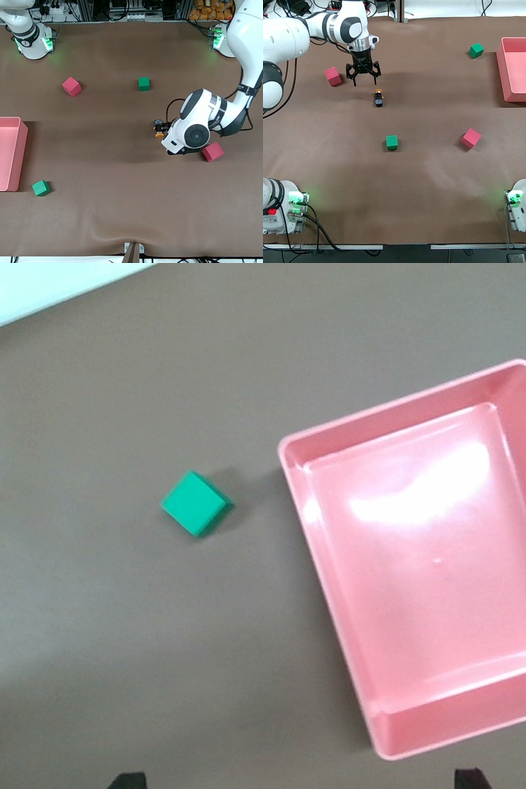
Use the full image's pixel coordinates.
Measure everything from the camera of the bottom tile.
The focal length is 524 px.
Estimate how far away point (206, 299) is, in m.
0.563
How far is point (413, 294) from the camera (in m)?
0.553
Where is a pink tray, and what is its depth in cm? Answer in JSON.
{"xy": [441, 567], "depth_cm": 58.0}
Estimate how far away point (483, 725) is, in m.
0.505
